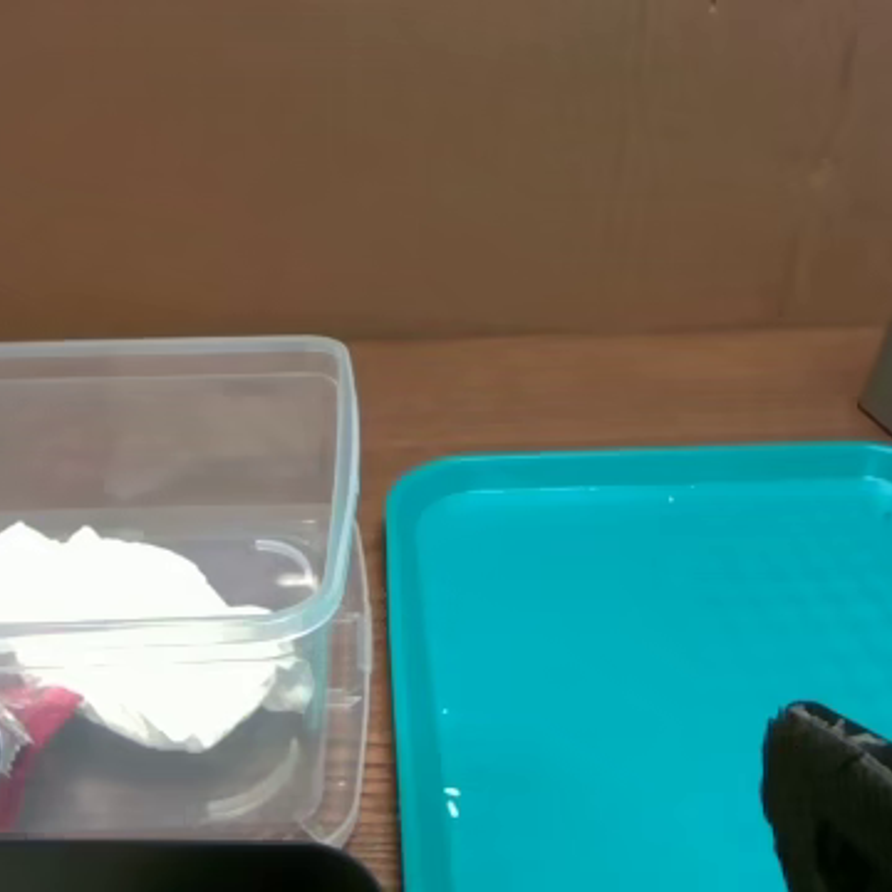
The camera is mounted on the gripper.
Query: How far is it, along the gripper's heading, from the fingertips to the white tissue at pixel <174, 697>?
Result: approximately 9.4 cm
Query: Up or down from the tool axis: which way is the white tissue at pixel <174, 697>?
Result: down
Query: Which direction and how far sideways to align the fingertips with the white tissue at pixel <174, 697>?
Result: 5.6 cm to the left
